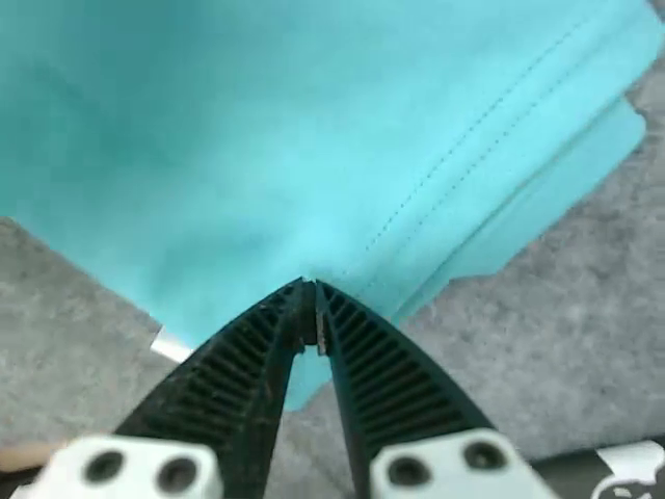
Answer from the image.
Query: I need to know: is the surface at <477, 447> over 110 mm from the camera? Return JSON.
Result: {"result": false}
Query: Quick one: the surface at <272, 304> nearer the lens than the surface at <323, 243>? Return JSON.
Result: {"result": true}
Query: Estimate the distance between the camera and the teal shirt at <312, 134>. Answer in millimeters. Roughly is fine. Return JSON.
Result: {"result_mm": 143}
